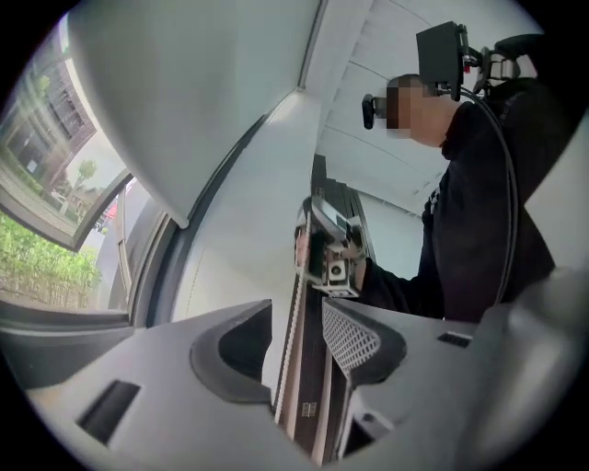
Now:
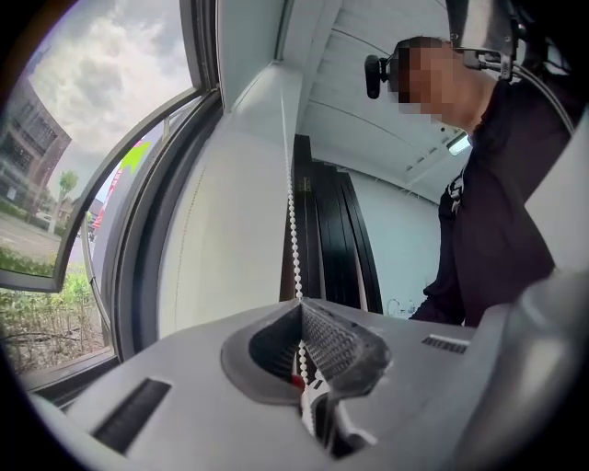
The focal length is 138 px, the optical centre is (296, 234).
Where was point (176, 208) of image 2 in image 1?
[216, 195]
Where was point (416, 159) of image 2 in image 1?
[423, 184]
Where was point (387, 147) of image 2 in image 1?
[395, 172]
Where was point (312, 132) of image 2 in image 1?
[327, 154]
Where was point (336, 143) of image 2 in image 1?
[347, 166]
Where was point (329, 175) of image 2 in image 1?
[339, 190]
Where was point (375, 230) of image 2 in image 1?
[381, 250]
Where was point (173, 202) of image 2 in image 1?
[215, 191]
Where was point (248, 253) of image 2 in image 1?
[273, 236]
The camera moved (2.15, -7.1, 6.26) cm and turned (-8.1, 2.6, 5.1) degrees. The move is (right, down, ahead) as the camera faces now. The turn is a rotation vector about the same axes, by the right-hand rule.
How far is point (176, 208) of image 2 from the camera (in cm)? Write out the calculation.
Match in image 1: (216, 195)
Lens distortion: too large to triangulate
Estimated depth ~ 24.1 cm
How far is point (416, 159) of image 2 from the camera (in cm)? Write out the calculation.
Match in image 1: (423, 184)
Lens distortion: too large to triangulate
Estimated depth ~ 147.4 cm
